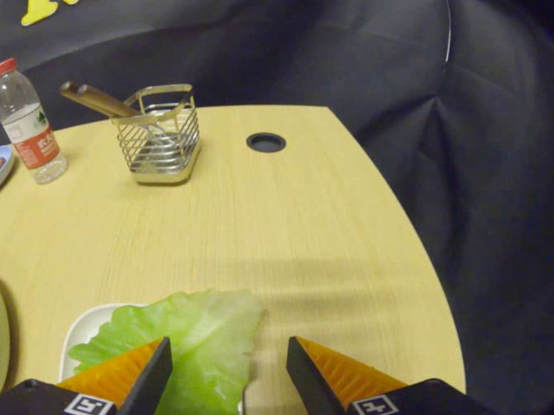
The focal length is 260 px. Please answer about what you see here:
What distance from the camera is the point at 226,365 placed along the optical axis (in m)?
0.135

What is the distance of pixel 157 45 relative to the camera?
0.425 m

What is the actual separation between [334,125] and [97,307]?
460 mm

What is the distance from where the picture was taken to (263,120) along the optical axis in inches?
17.21

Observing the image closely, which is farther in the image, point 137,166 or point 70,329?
point 137,166

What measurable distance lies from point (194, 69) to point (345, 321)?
1.966 ft

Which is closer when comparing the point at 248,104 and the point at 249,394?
the point at 249,394

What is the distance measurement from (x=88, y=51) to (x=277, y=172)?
549 mm

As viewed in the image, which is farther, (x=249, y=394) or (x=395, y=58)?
(x=395, y=58)

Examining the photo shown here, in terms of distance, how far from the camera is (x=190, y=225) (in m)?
0.252

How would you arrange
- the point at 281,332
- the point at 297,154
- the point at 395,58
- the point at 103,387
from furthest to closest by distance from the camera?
1. the point at 395,58
2. the point at 297,154
3. the point at 281,332
4. the point at 103,387

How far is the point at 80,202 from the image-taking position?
0.868ft

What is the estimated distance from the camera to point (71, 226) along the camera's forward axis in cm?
23.4

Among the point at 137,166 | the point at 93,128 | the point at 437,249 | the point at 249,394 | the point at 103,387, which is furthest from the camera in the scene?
the point at 437,249

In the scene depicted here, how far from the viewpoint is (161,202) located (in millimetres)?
275

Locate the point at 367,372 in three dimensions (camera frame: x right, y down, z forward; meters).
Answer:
(0.045, 0.082, 0.091)

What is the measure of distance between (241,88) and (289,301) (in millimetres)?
551

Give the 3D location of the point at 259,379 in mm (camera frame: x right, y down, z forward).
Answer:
(-6, 135, 145)

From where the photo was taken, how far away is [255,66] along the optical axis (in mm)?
520

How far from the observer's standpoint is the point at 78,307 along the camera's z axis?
0.163 meters

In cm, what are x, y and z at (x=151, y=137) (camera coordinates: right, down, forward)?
(-14.1, -9.6, 27.1)

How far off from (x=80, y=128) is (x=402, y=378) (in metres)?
0.675

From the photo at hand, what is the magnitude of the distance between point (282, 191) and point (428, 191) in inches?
21.27
